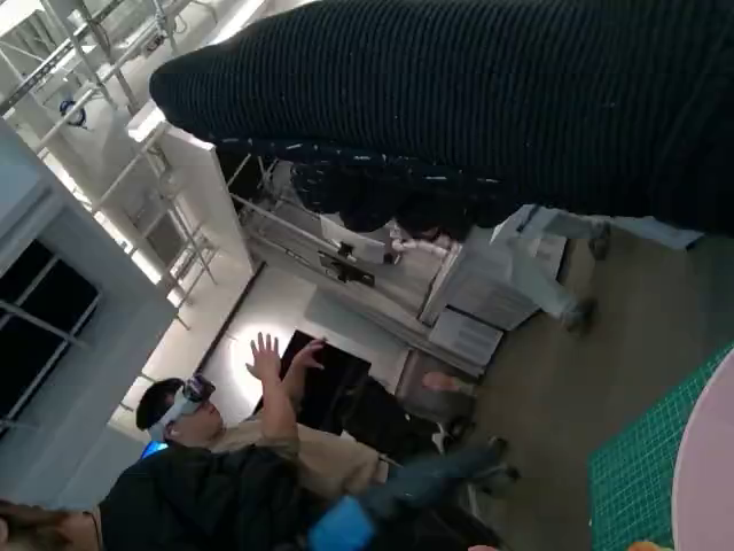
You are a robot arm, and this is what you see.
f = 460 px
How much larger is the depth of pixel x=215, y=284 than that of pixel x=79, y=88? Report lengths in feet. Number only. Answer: 5.7
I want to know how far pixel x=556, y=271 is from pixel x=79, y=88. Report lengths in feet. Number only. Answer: 10.5
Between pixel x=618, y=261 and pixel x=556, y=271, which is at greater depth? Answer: pixel x=556, y=271
